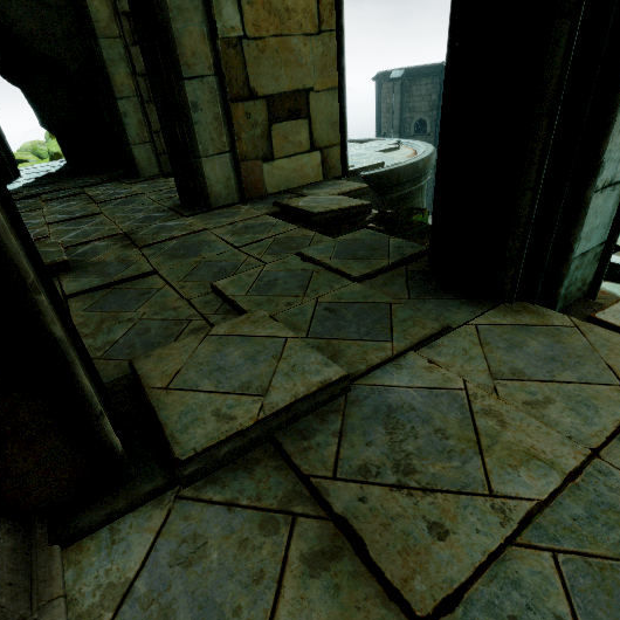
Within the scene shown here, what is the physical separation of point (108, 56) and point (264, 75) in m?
4.36

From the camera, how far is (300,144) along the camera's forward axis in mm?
5716

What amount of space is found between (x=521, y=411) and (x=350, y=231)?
296 centimetres

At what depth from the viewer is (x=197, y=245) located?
13.1ft

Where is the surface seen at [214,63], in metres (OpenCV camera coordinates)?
(-1.17, -2.97, 4.63)

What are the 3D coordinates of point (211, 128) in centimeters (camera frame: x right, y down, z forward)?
(-127, -230, 482)

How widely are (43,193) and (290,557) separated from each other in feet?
30.2

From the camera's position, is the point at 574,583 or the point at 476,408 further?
the point at 476,408

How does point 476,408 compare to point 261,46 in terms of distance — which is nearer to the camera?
point 476,408

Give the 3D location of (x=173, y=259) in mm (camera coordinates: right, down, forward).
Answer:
(-1370, -501, 3702)

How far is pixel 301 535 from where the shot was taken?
119 centimetres

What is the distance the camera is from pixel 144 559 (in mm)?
1148

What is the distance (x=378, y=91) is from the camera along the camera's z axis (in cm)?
2949

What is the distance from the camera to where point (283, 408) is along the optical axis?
1.52 metres

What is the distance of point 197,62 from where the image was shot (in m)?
4.48

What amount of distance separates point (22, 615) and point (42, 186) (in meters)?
10.2

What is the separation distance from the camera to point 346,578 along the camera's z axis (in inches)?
42.2

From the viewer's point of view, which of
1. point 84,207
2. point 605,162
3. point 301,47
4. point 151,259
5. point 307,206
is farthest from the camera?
point 84,207

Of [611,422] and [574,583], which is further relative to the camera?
[611,422]

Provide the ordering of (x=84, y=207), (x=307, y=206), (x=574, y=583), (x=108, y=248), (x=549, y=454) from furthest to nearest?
(x=84, y=207) → (x=307, y=206) → (x=108, y=248) → (x=549, y=454) → (x=574, y=583)

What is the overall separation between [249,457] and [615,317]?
2.12 meters

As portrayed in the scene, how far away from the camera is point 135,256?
378 cm

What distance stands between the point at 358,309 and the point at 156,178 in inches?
296
